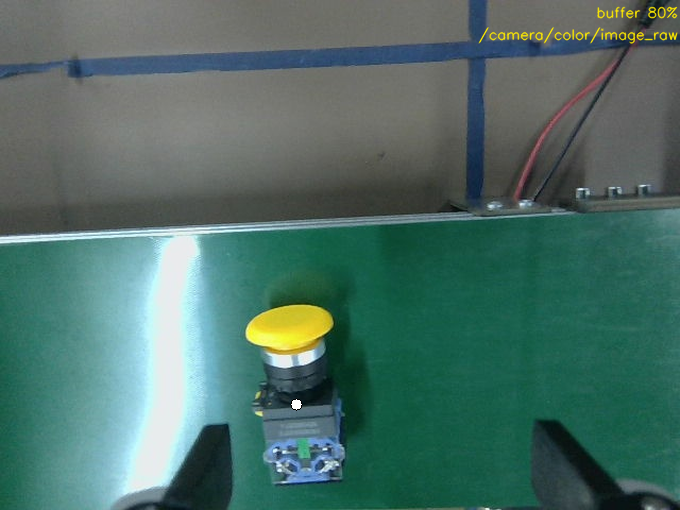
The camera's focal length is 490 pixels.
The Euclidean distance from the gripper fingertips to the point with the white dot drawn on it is 0.071 metres.
